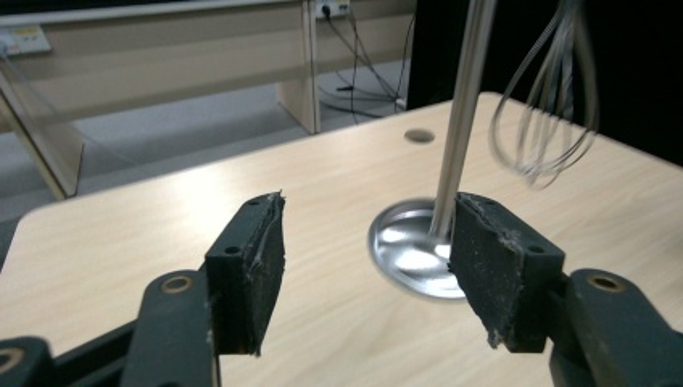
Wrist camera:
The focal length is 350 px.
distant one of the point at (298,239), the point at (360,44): The point at (360,44)
